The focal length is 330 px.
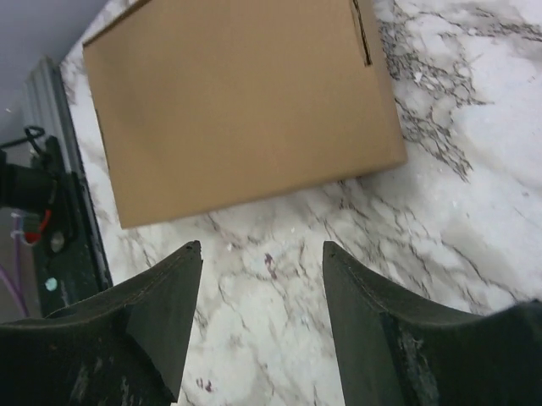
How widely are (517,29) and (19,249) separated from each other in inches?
27.29

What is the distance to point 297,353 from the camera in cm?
27.4

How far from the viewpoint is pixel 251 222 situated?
0.319m

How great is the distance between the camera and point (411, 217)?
0.810 feet

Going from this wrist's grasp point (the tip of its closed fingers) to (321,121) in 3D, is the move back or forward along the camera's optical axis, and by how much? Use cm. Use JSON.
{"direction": "forward", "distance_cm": 6.9}

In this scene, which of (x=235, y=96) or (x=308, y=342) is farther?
(x=308, y=342)

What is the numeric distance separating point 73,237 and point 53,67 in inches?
14.27

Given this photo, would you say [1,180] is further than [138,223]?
Yes

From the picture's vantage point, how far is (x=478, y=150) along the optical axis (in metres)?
0.232

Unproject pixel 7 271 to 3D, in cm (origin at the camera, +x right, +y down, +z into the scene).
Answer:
(-44.0, 11.0, 54.2)

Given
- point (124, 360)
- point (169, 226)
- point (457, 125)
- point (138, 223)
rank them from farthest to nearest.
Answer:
1. point (169, 226)
2. point (138, 223)
3. point (457, 125)
4. point (124, 360)

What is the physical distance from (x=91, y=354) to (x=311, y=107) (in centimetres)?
19.3

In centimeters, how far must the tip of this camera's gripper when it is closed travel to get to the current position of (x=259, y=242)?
16.2

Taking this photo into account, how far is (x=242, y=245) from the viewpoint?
32.0 centimetres

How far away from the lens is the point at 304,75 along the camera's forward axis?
0.720 ft

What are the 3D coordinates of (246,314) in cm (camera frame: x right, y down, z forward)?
(-2.5, 10.0, 30.4)

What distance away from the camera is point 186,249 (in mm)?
132

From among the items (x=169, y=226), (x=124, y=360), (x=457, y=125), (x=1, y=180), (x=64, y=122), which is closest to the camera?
(x=124, y=360)

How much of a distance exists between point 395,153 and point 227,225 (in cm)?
18.7

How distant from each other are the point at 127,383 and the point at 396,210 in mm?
222

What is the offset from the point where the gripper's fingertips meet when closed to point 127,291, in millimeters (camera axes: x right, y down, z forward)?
(-34, 4, -60)

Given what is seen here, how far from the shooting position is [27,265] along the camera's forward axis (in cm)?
51.6

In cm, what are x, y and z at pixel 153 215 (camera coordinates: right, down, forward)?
(-10.7, 0.9, 29.6)

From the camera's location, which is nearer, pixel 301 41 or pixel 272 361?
pixel 301 41

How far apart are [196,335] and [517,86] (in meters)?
0.339

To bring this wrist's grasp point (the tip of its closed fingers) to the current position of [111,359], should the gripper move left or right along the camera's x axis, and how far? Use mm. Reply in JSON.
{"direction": "left", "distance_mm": 28}

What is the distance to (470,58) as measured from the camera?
0.244 metres
